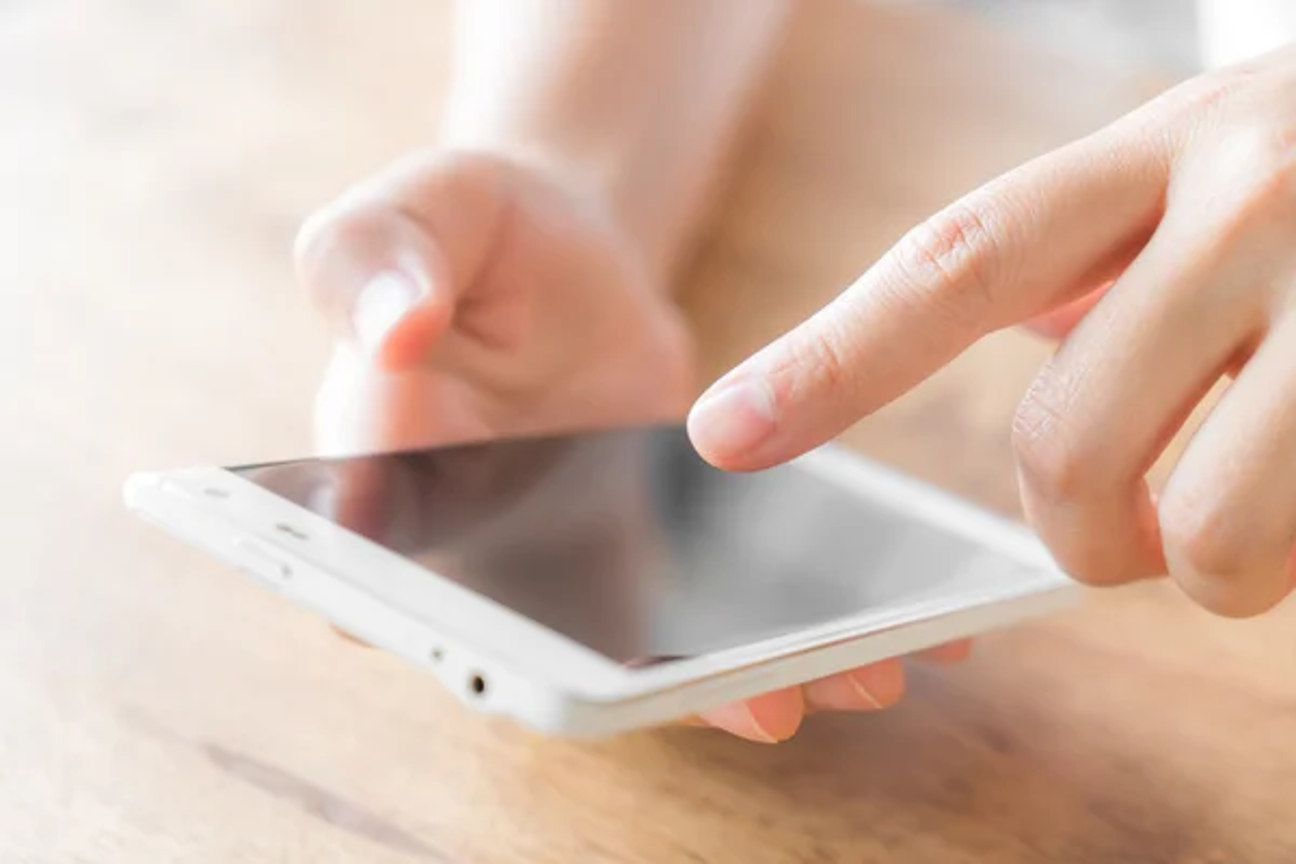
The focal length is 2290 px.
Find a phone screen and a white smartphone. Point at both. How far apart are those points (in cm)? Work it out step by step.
Phone screen: pixel (633, 538), depth: about 33.5 cm
White smartphone: pixel (612, 564), depth: about 32.0 cm
Offset across the image: about 0.4 cm
Depth offset = 33.5 - 32.0 = 1.5 cm
Total distance = sqrt(offset across the image^2 + depth offset^2) = sqrt(0.4^2 + 1.5^2) = 1.6 cm
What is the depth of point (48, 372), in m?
0.40
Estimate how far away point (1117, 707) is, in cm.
34.8
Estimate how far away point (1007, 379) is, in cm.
43.2
